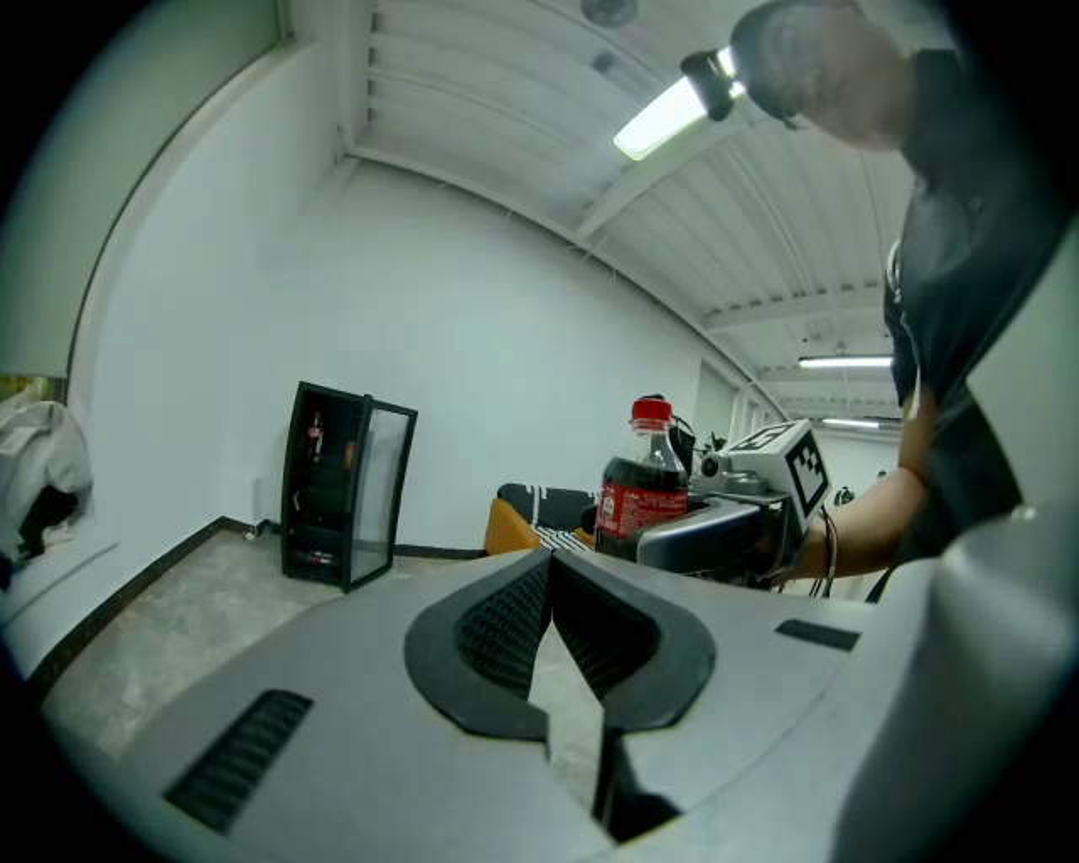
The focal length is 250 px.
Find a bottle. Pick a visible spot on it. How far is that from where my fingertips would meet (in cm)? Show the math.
Where the fingertips would meet: pixel (559, 546), depth ~ 11.0 cm
Bottle: pixel (646, 484), depth ~ 15.5 cm
Ahead = object depth - fingertip depth = 15.5 - 11.0 = 4.5 cm
Right of the fingertips ~ 5.9 cm
Down from the fingertips ~ -1.8 cm
Distance = sqrt(ahead**2 + right**2 + down**2) = sqrt(4.5**2 + 5.9**2 + (-1.8)**2) = 7.6 cm
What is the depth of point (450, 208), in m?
1.466
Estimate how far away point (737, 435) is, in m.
3.485
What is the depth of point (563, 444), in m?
2.028
